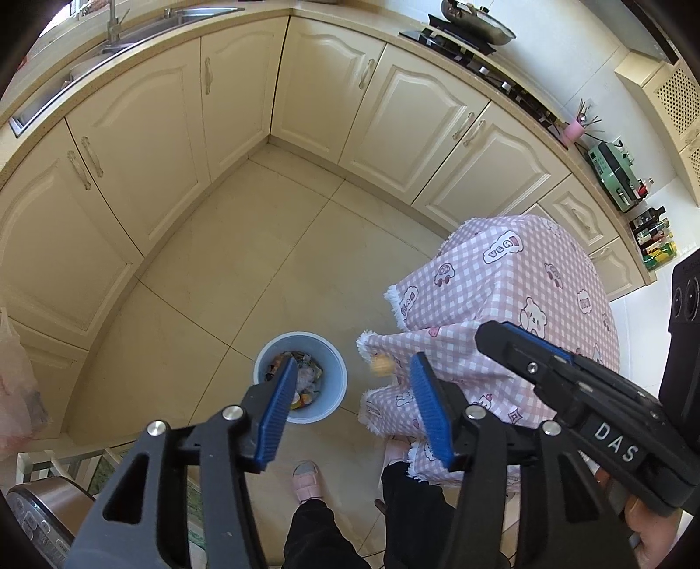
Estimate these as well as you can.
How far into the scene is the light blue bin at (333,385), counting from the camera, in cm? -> 76.1
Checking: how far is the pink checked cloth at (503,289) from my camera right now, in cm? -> 37.4
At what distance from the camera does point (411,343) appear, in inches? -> 19.3
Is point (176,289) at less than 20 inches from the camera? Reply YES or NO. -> NO
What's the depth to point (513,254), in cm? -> 40.5
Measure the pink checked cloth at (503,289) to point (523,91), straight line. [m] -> 0.942
